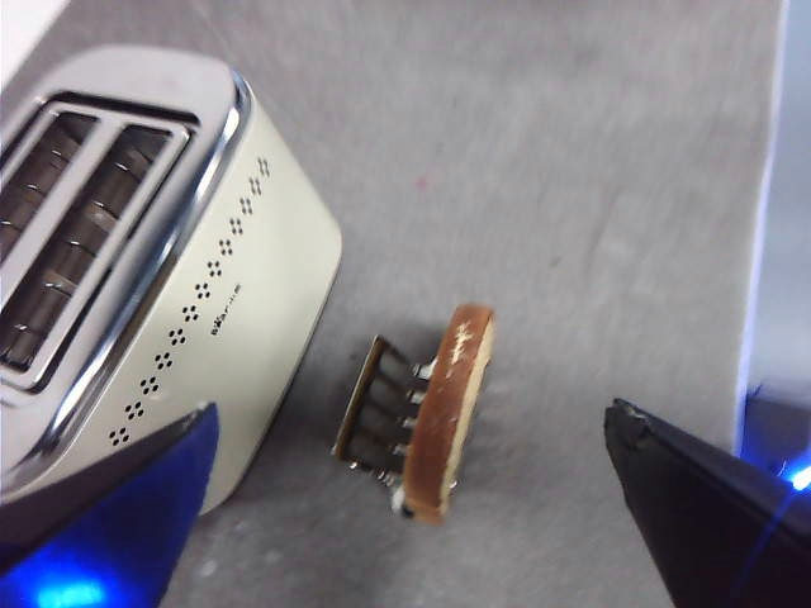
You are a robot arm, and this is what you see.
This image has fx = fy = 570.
How far is the fingertip position from the toaster?
Options: 80 cm | 40 cm | 10 cm | 20 cm
-> 20 cm
